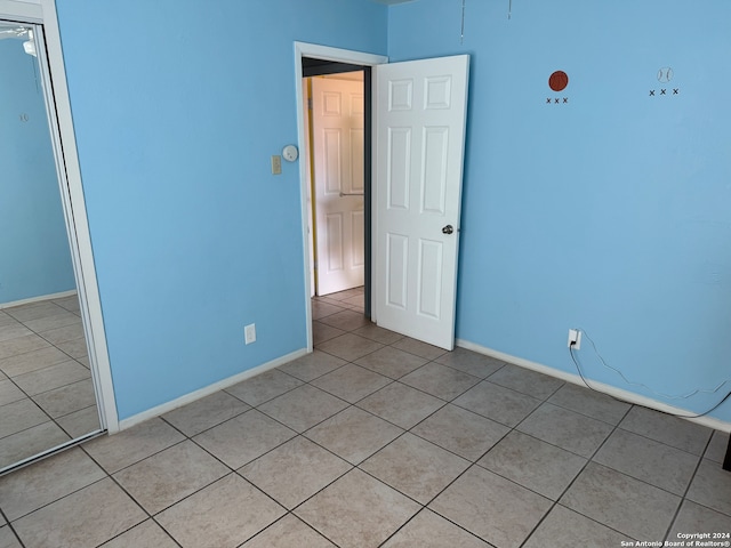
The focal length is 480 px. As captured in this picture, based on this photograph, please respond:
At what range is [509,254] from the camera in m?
3.13

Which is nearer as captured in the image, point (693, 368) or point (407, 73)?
point (693, 368)

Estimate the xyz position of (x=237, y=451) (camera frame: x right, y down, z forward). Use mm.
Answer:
(-625, 864, 2342)

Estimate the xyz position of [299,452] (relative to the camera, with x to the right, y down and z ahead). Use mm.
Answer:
(-318, 864, 2328)

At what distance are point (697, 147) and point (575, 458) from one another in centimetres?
162

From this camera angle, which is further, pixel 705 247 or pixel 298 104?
pixel 298 104

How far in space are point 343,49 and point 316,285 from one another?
2.25 m

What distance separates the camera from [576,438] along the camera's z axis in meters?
2.44

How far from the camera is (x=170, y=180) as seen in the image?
248 centimetres

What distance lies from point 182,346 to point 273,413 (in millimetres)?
637

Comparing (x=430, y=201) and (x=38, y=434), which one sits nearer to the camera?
(x=38, y=434)

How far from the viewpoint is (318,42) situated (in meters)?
3.01

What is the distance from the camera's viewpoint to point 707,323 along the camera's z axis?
2.45 metres

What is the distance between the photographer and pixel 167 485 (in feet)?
6.91

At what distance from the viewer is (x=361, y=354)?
11.2 ft

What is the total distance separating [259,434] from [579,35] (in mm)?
2726

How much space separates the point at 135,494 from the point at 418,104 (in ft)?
8.96

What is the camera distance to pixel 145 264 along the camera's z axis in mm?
2461

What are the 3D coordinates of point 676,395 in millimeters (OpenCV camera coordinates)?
(1693, 662, 2619)

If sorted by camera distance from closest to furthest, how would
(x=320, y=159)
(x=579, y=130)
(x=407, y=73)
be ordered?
1. (x=579, y=130)
2. (x=407, y=73)
3. (x=320, y=159)

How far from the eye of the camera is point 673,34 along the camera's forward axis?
232cm

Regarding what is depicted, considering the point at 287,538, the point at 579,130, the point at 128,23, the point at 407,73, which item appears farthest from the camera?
the point at 407,73

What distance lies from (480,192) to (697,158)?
121cm
